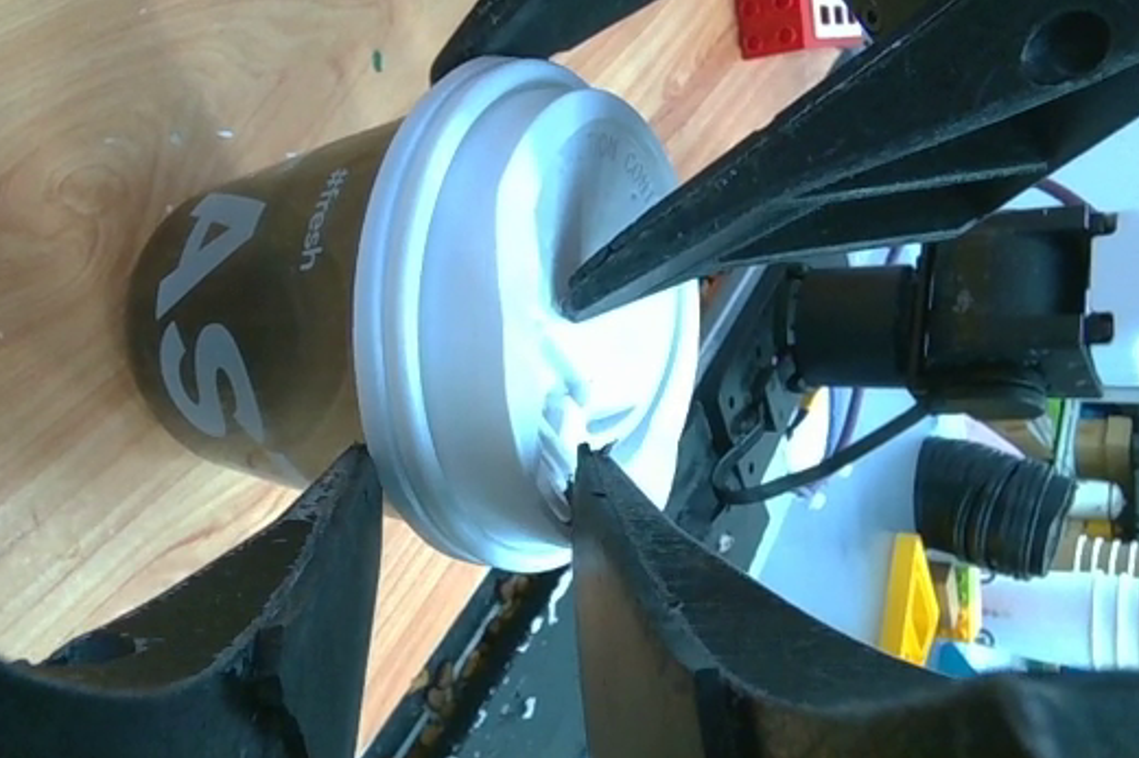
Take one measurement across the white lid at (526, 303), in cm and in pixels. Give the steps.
True size ≈ 8.1 cm
Edge pixels: (526, 62), (526, 571)
Apparent size = 571 − 62 = 509 px
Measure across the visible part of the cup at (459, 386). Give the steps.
True size ≈ 8.0 cm
Edge pixels: (339, 143), (549, 569)
Apparent size = √((549 − 339)² + (569 − 143)²) = 475 px
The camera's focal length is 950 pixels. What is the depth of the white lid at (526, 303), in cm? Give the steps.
Distance from the camera = focal length × true size / apparent size = 950 × 8.1 / 509 = 15.1 cm
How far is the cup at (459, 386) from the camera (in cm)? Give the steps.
Distance from the camera = focal length × true size / apparent size = 950 × 8.0 / 475 = 16.0 cm
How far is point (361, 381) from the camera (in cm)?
13.4
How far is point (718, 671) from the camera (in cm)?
6.7
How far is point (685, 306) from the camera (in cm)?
18.3
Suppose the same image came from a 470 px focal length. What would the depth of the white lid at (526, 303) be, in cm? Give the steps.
Distance from the camera = focal length × true size / apparent size = 470 × 8.1 / 509 = 7.5 cm
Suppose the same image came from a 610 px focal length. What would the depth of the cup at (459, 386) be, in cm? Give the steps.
Distance from the camera = focal length × true size / apparent size = 610 × 8.0 / 475 = 10.3 cm
